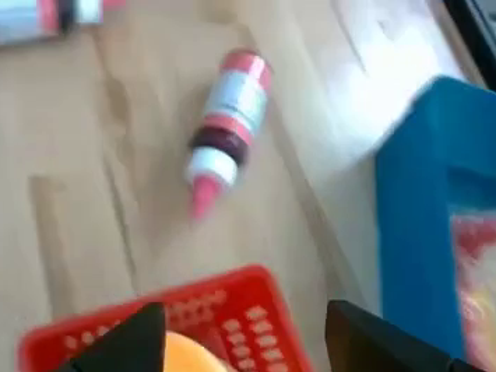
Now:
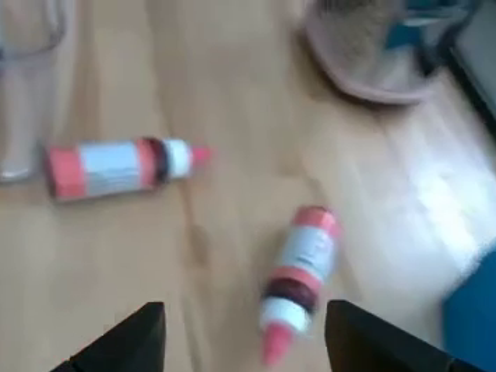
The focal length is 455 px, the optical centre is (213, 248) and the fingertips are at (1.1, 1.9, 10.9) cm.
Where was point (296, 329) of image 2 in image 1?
[224, 180]
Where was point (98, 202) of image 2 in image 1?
out of view
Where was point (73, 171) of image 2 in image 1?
out of view
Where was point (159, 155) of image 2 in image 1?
out of view
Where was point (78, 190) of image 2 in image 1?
out of view
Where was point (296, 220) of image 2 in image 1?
[225, 65]
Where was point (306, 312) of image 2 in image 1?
[235, 163]
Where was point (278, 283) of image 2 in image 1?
[206, 132]
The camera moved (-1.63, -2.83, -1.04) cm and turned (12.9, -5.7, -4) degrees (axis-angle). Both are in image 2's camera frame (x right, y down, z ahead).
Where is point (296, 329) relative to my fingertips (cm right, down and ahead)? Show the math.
In image 1: (224, 180)
Lens distortion: small
Corrected for the turn = (224, 180) rotated by (-12.9, 5.7, 4) degrees = (271, 285)
Shift in y = 285 - 329 = -44 px
Pixels from centre = 285 - 248 = 37 px
Depth = (focal length · move down - pixels from centre · move ahead) / shift = (455 · (-2.83) - 37 · (-1.04)) / (-44) = (-1287.65 - (-38.48)) / (-44) = -1249.17 / (-44) = 28.4 cm
Right of the camera = (x - centre x) · depth / focal length = (296 - 213) · 28.4 / 455 = 5.2 cm
Down from the camera = (y - centre y) · depth / focal length = (329 - 248) · 28.4 / 455 = 5.1 cm
Offset = (right, down, depth) - fingertips = (5.2, 5.1, 28.4) - (1.1, 1.9, 10.9) = (4.1, 3.2, 17.5) cm
Between the fingers? no
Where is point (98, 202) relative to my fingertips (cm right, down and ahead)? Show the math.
In image 1: out of view, so can't triangulate
Estimated depth ≈ 31.1 cm
Right of the camera = (x - centre x) · depth / focal length = (98 - 213) · 31.1 / 455 = -7.9 cm
Down from the camera = (y - centre y) · depth / focal length = (202 - 248) · 31.1 / 455 = -3.1 cm
Offset = (right, down, depth) - fingertips = (-7.9, -3.1, 31.1) - (1.1, 1.9, 10.9) = (-9.0, -5.0, 20.2) cm
Between the fingers? no
